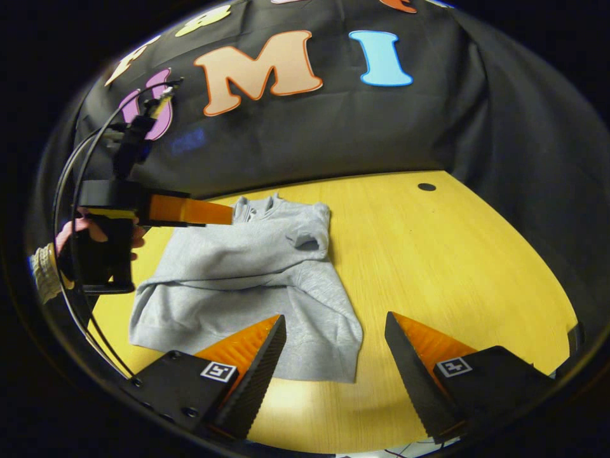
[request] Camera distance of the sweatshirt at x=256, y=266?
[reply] 0.311 meters
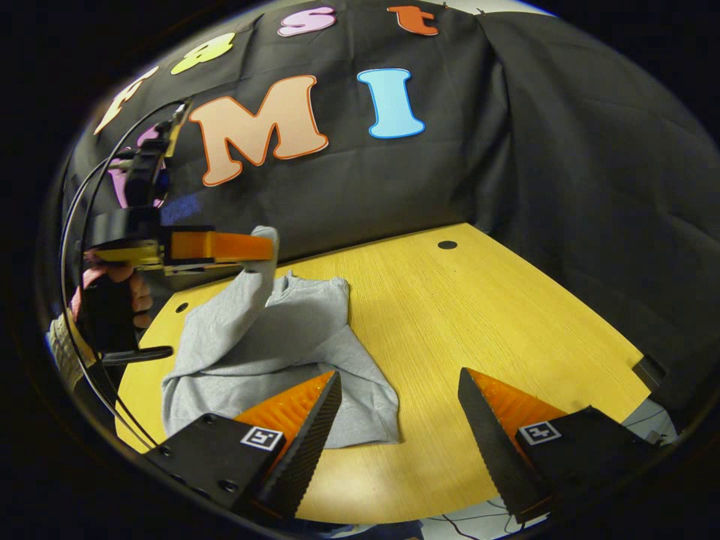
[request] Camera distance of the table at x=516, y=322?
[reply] 0.325 meters
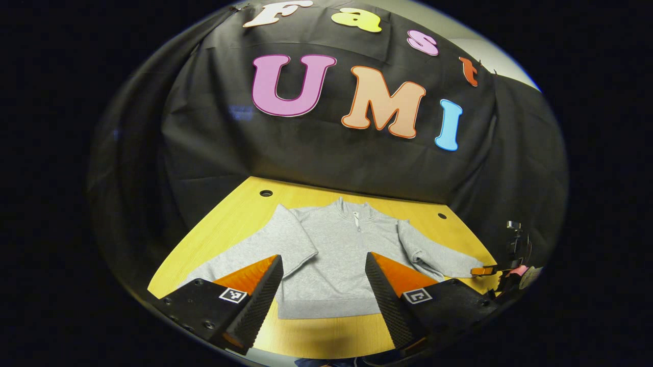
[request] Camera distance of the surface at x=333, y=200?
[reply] 0.629 meters
